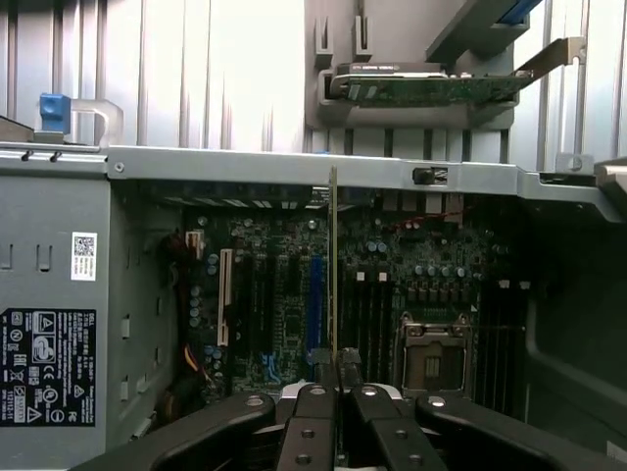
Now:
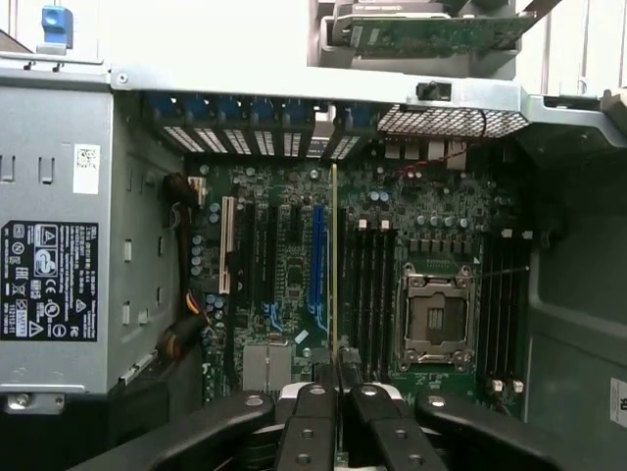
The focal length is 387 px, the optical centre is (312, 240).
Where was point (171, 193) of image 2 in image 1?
[169, 255]
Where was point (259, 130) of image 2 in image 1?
[255, 199]
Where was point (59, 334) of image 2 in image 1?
[57, 419]
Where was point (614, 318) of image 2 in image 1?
[610, 381]
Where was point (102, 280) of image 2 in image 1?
[100, 365]
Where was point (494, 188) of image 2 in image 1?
[491, 237]
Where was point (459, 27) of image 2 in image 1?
[457, 85]
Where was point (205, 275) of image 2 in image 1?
[203, 325]
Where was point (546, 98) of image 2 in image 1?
[542, 174]
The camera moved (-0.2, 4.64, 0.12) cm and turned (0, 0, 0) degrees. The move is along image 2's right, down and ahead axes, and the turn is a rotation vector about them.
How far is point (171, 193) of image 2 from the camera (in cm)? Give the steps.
In image 1: (169, 255)
Lens distortion: small
Corrected for the turn = (169, 255) rotated by (0, 0, 0) degrees = (169, 255)
Disparity in y = 255 − 193 = 62 px
Pixels from centre = 255 − 240 = 15 px
Depth = (focal length × move down − pixels from centre × move ahead) / disparity = (387 × 4.64 − 15 × 0.12) / 62 = (1795.68 − 1.8) / 62 = 1793.88 / 62 = 28.9 cm
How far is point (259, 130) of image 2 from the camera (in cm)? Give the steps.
In image 1: (255, 199)
Lens distortion: small
Corrected for the turn = (255, 199) rotated by (0, 0, 0) degrees = (255, 199)
Disparity in y = 199 − 130 = 69 px
Pixels from centre = 199 − 240 = -41 px
Depth = (focal length × move down − pixels from centre × move ahead) / disparity = (387 × 4.64 − (-41) × 0.12) / 69 = (1795.68 − (-4.92)) / 69 = 1800.6 / 69 = 26.1 cm
